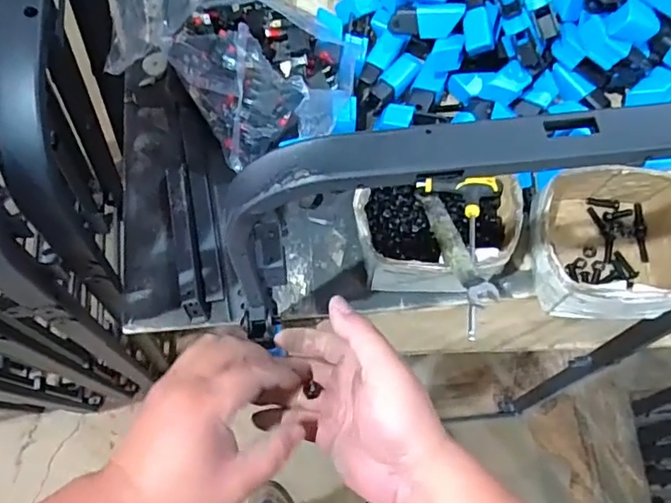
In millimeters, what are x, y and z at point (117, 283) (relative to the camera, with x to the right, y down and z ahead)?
(-235, 35, 585)

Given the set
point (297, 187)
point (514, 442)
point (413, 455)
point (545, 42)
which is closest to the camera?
point (297, 187)

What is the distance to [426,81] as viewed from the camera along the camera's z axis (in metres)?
0.662

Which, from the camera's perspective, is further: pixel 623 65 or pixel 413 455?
pixel 623 65

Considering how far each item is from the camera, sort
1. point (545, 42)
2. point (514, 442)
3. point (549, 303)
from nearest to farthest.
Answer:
point (549, 303) < point (545, 42) < point (514, 442)

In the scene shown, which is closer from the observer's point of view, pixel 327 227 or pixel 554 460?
pixel 327 227

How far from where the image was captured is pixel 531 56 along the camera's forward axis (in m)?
0.658

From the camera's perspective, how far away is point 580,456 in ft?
4.140

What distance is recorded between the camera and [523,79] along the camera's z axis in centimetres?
63.7

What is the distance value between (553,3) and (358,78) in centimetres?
23.4

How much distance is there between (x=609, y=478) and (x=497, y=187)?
3.199 feet

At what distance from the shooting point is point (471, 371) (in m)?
1.276

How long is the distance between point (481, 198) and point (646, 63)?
275 mm

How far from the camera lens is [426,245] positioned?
1.883 ft

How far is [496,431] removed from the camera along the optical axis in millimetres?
1215

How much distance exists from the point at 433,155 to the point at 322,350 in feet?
0.640

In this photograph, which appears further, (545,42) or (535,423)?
(535,423)

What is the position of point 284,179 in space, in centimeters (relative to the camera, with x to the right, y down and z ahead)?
(-2.8, -3.9, 30.0)

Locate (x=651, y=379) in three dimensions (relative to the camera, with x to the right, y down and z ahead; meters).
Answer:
(0.758, 0.307, 1.340)

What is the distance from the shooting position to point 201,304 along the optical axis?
577mm

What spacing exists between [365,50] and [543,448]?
103.4cm

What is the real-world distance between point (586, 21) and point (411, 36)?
197mm

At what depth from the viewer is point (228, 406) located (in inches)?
14.11
